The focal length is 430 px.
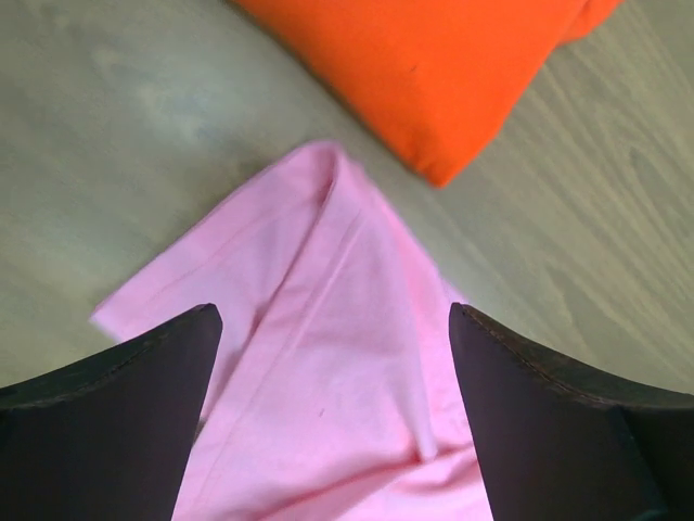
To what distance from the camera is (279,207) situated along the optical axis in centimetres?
22.7

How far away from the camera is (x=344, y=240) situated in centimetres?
24.0

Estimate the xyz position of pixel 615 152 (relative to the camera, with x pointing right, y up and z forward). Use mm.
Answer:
(172, 74, 272)

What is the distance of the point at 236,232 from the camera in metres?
0.23

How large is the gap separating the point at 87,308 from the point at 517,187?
252mm

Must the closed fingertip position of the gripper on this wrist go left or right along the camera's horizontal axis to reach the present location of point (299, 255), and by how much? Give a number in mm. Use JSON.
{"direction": "left", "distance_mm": 22}

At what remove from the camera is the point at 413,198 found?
0.24 m

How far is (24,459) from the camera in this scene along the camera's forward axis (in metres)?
0.06

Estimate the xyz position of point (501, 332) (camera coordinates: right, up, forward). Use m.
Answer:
(0.040, -0.017, 0.111)

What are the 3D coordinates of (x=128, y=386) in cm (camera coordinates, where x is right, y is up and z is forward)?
(-4.8, -2.6, 9.0)

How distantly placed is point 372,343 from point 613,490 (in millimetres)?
199

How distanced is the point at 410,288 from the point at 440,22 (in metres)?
0.14

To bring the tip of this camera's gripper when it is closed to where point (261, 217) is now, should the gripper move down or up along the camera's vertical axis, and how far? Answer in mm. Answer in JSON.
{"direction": "up", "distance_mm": 42}

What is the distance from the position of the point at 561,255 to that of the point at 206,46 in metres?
0.24

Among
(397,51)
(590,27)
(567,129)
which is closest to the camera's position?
(397,51)

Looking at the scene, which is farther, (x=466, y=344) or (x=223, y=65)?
(x=223, y=65)

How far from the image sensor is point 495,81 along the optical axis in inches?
7.86

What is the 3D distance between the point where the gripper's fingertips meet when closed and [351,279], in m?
0.10

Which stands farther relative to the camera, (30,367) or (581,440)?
(30,367)

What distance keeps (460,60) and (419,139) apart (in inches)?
1.53

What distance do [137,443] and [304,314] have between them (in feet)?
0.50

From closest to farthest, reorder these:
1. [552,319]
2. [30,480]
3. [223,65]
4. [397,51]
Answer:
1. [30,480]
2. [397,51]
3. [223,65]
4. [552,319]

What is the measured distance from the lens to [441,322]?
268mm

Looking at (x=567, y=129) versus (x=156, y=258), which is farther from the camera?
(x=567, y=129)

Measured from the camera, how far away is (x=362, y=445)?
27.6 centimetres

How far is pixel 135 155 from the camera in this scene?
0.20 m

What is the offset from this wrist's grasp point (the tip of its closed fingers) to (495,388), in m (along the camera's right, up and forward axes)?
(0.043, -0.014, -0.042)
